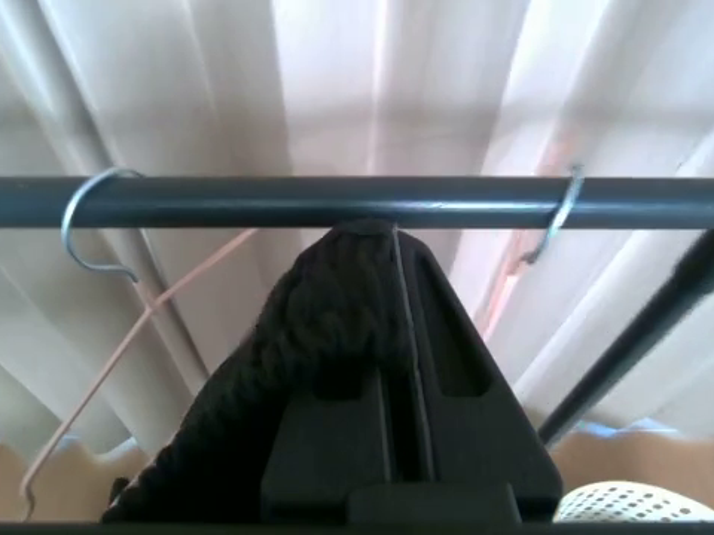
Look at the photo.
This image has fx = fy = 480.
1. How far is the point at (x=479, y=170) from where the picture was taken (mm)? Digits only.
568
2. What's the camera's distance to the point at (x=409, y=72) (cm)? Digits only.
48.0
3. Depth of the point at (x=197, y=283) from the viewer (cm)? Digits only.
70.8
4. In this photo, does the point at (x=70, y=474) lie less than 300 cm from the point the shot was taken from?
yes
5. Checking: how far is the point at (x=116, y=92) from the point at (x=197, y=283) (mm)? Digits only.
307
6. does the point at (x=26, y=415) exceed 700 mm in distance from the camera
yes
